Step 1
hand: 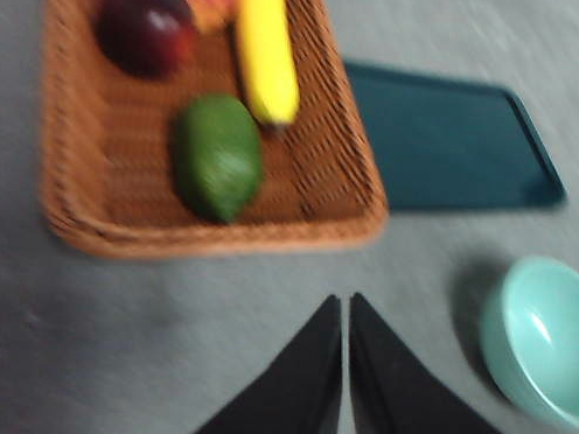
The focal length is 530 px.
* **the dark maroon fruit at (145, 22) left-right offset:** 0.127 metres to the left.
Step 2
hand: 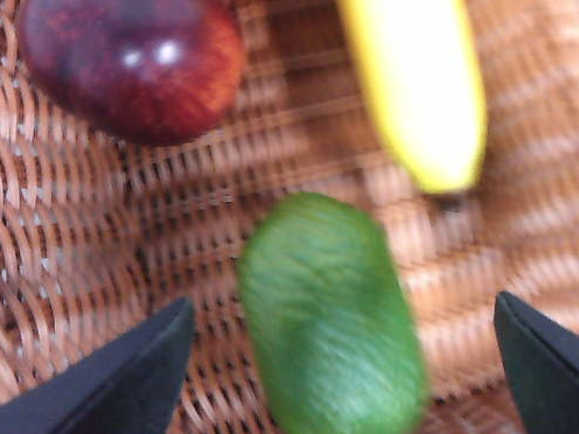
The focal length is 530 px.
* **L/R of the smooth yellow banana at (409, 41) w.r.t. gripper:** Right.
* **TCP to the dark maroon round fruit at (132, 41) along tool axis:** 0.051 metres.
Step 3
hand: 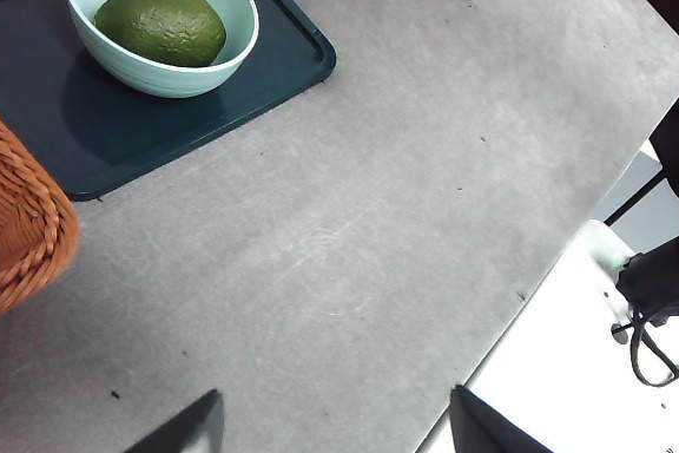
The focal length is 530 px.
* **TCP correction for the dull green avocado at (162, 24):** 0.114 metres to the left / 0.100 metres up.
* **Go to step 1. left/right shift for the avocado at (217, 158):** 0.076 metres to the left.
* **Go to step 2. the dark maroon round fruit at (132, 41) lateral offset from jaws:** 0.062 metres to the left.
